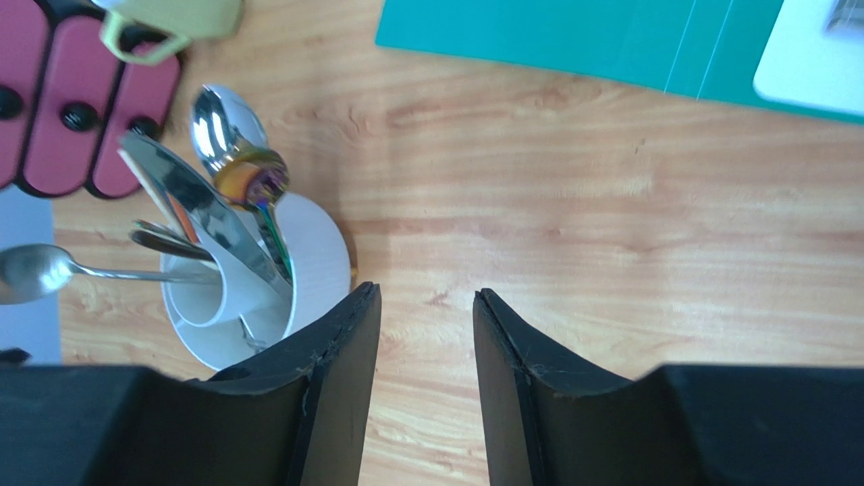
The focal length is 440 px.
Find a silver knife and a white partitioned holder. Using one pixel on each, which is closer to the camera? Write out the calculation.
Silver knife: pixel (175, 177), depth ≈ 32.0 cm
White partitioned holder: pixel (217, 343), depth ≈ 36.6 cm
Compare the depths: 32.0 < 36.6
Closer to the camera: silver knife
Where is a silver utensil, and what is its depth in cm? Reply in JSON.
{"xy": [40, 267], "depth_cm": 27.8}
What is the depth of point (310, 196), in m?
0.423
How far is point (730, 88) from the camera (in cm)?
27.6
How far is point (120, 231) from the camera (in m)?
0.553
